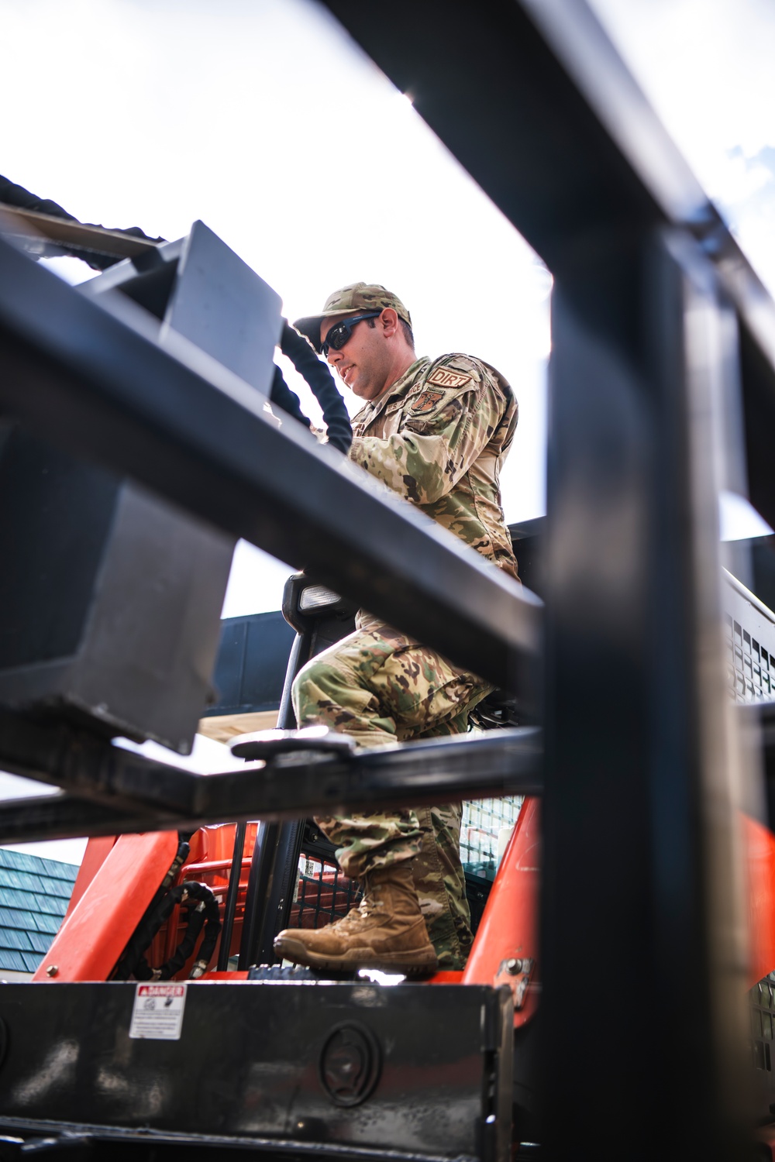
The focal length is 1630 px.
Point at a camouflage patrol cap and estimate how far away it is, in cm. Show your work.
Position in the image: (351, 307)
Edge pixels: (294, 325), (396, 294)
Span in the image = √((396 − 294)² + (325 − 294)²) = 107 px
True span ≈ 29.7 cm
Depth = focal length × true span ÷ span in the image = 1630 × 29.7 ÷ 107 = 452.4 cm
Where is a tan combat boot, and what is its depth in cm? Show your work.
Position in the image: (369, 931)
Edge pixels: (278, 955), (421, 913)
Span in the image = √((421 − 278)² + (955 − 913)²) = 149 px
True span ≈ 31.5 cm
Depth = focal length × true span ÷ span in the image = 1630 × 31.5 ÷ 149 = 344.6 cm
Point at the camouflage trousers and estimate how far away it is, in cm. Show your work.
Position in the image: (384, 716)
Edge pixels: (363, 615), (446, 967)
Span in the image = √((446 − 363)² + (967 − 615)²) = 362 px
True span ≈ 82.9 cm
Depth = focal length × true span ÷ span in the image = 1630 × 82.9 ÷ 362 = 373.3 cm
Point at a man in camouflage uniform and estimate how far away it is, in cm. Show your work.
Position in the image: (378, 659)
Edge pixels: (391, 966), (396, 297)
Span in the image = √((396 − 391)² + (966 − 297)²) = 669 px
True span ≈ 157.1 cm
Depth = focal length × true span ÷ span in the image = 1630 × 157.1 ÷ 669 = 382.8 cm
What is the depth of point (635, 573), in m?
1.828
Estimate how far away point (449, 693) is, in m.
3.815
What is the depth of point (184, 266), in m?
2.429
